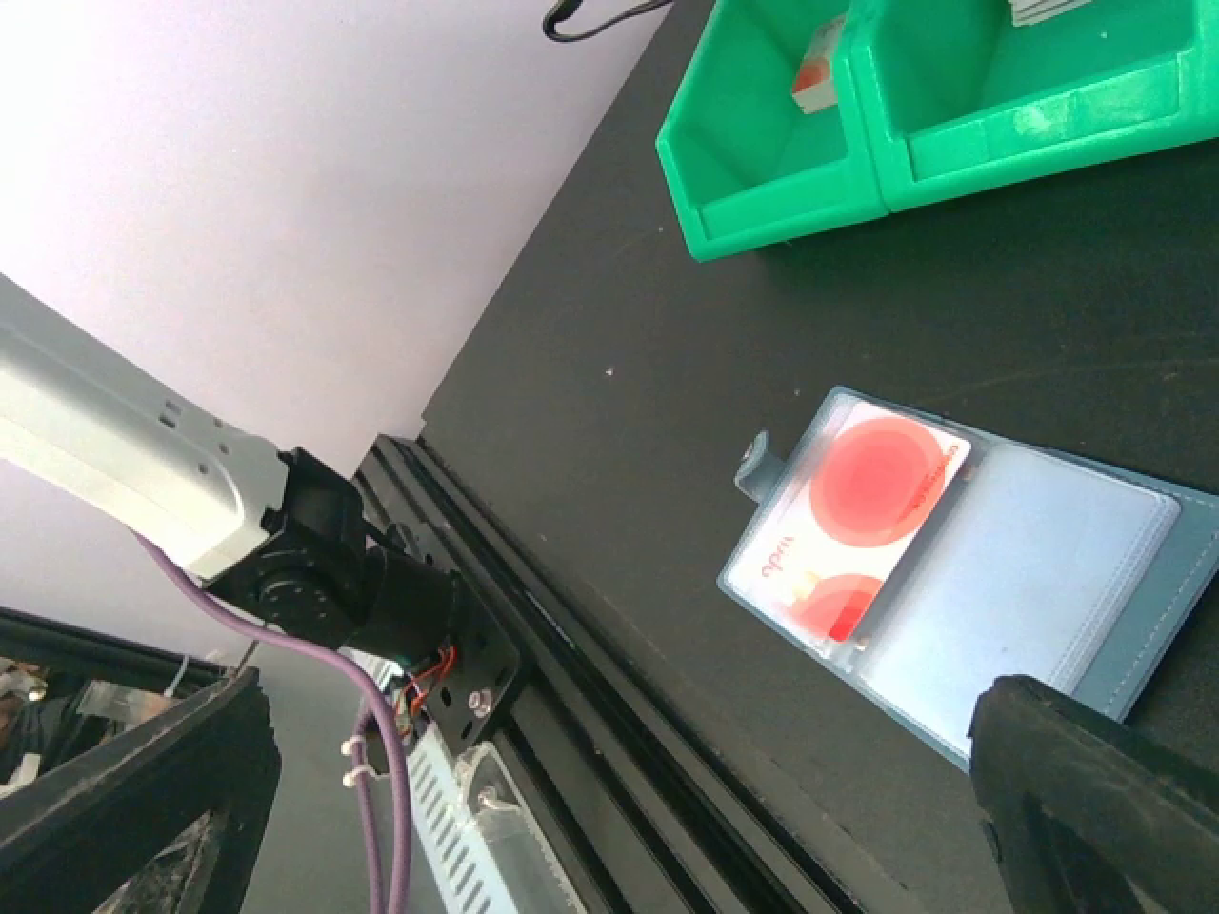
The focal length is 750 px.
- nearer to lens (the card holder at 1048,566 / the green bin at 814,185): card holder
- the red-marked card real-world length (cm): 9
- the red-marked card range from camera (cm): 29
